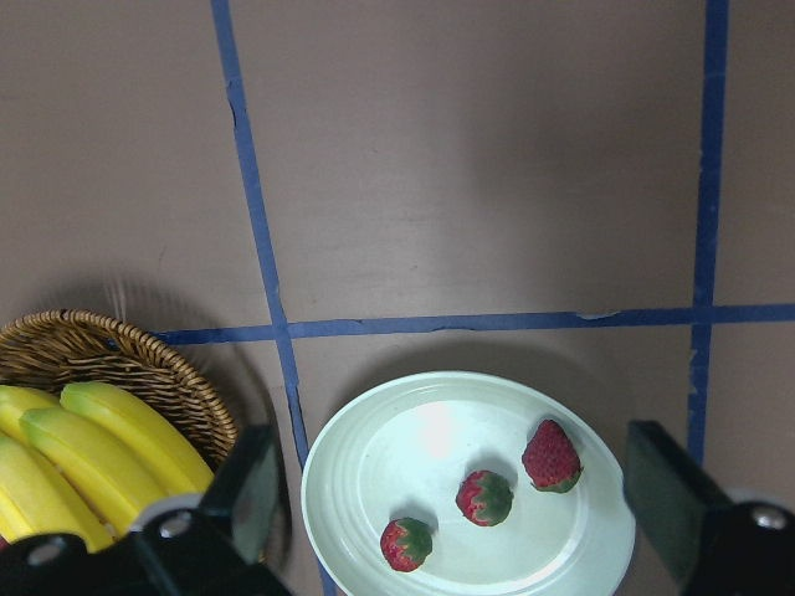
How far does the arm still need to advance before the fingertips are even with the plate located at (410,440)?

around 18.1 cm

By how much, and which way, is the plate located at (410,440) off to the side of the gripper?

left: 1.4 cm

